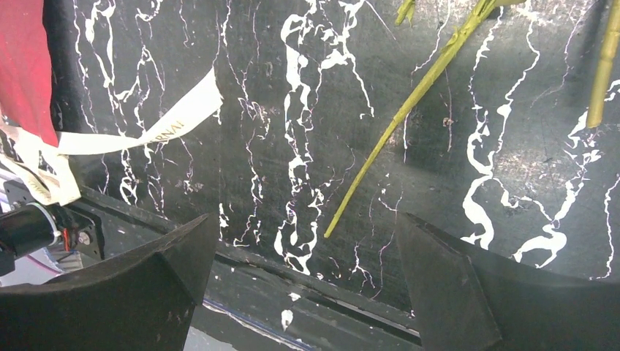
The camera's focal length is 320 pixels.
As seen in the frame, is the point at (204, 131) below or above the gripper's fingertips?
above

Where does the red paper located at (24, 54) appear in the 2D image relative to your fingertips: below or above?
above

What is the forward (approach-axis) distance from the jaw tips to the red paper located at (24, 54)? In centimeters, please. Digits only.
25

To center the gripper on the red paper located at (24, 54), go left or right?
left

